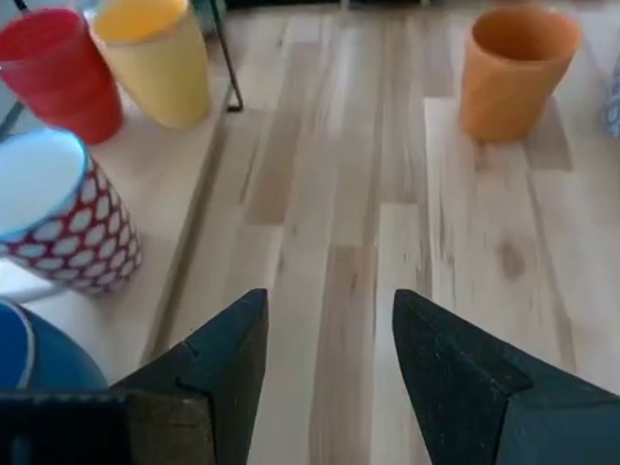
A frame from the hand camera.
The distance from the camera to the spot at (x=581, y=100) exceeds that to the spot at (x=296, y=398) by 5.2 inches.
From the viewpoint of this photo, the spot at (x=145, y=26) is 14.4 inches away.
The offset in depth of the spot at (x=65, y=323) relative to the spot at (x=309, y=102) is -6.8 inches.
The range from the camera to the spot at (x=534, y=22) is 15.0 inches.
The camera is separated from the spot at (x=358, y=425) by 11.5 inches.
